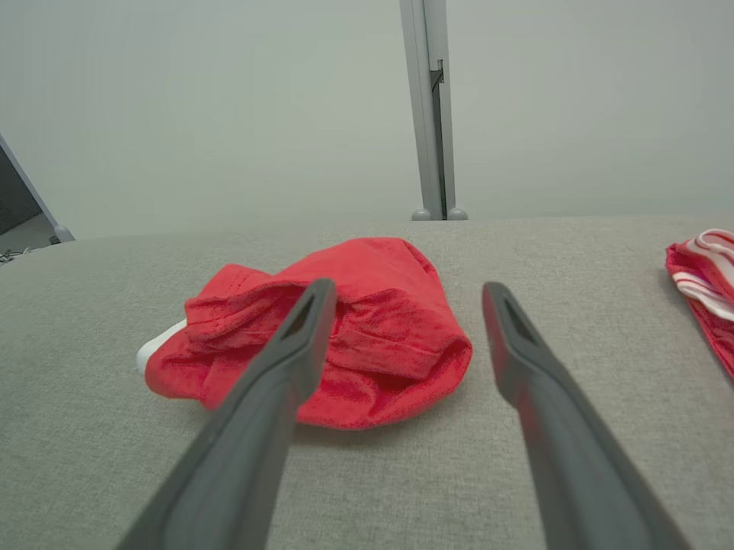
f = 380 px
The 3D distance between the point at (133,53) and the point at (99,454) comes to 76.0 centimeters.
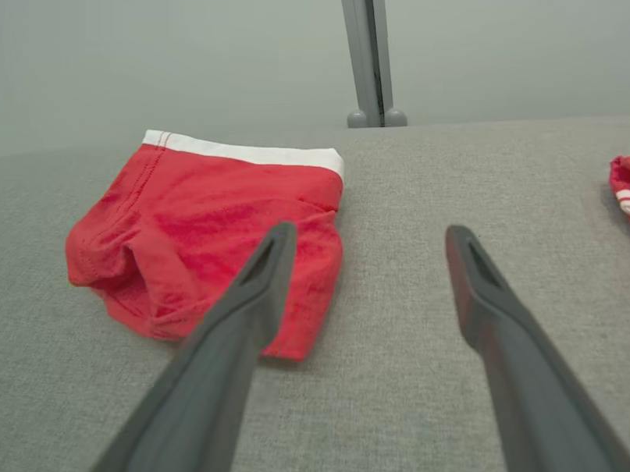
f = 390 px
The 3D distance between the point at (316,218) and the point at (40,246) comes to 25.0 centimeters.
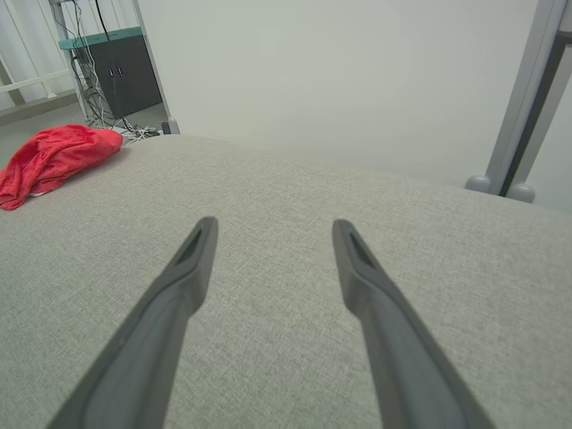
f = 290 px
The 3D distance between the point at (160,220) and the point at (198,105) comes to 74.5 centimeters.
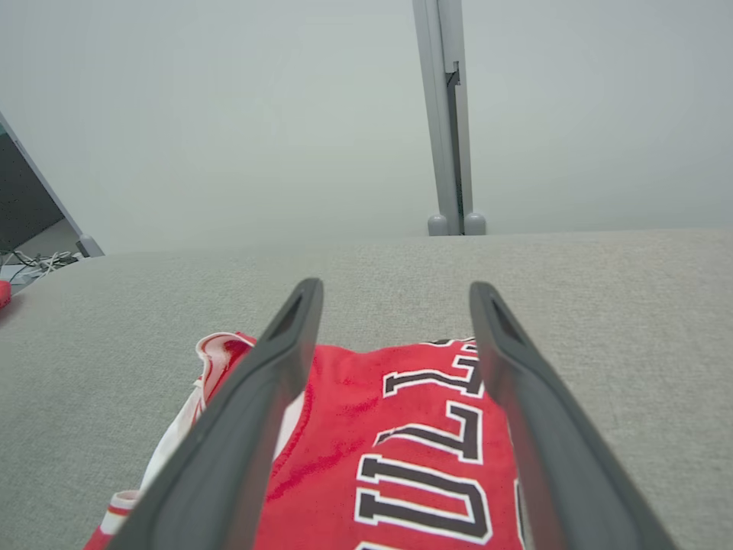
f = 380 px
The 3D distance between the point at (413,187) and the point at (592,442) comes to 65.4 centimeters.
